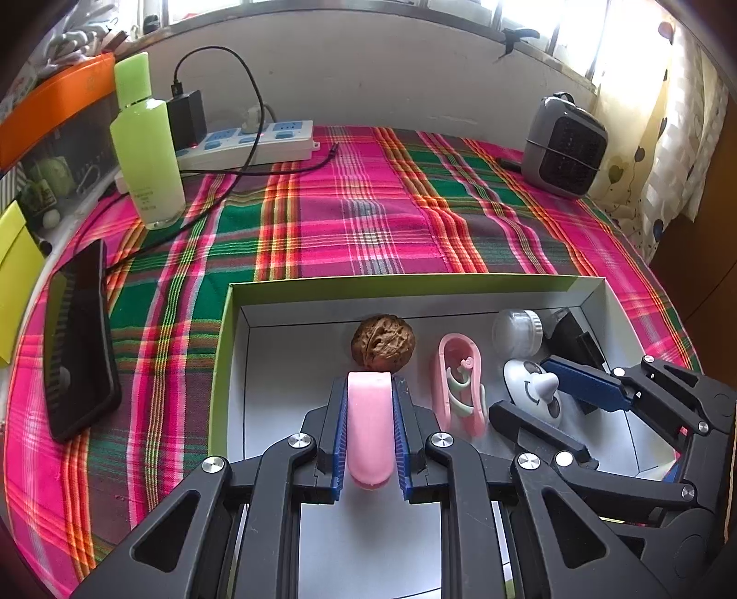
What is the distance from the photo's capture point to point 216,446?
7.9 cm

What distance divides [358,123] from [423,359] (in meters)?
0.436

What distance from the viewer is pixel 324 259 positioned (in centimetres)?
17.7

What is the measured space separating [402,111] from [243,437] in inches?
19.99

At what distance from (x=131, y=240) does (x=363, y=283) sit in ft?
0.703

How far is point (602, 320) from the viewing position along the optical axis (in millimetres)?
156

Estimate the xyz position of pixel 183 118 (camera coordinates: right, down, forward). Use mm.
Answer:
(-199, -209, 202)

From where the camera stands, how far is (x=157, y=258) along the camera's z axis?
168 millimetres

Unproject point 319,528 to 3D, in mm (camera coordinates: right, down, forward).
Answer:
(-20, 89, 92)

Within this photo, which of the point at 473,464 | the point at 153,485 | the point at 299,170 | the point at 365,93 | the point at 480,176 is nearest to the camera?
the point at 473,464

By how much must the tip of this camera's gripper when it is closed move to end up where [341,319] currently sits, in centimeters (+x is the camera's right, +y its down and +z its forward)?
(-1.4, -3.1, 1.6)

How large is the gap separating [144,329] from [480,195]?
0.311 meters

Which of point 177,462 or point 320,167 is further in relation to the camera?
point 320,167

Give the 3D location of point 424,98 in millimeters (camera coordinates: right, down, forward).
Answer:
(96, -368, 379)

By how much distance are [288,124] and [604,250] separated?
400 millimetres

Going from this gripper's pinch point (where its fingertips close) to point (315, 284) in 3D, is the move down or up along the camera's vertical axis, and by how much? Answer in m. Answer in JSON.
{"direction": "up", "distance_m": 0.047}

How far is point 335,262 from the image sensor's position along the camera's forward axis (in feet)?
0.578

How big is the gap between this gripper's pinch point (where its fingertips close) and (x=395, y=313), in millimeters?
42

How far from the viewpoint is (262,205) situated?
204 millimetres

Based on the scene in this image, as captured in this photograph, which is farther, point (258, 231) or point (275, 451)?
point (258, 231)

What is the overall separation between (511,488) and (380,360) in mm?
76

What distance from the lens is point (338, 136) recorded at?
0.312 meters

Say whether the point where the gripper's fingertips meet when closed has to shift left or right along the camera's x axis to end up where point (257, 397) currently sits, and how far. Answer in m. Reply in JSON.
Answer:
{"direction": "left", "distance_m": 0.052}

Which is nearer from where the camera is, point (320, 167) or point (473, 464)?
point (473, 464)

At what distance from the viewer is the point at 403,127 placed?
42.2 cm

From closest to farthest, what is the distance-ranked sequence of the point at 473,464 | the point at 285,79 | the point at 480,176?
the point at 473,464 → the point at 480,176 → the point at 285,79

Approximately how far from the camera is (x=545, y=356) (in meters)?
0.150
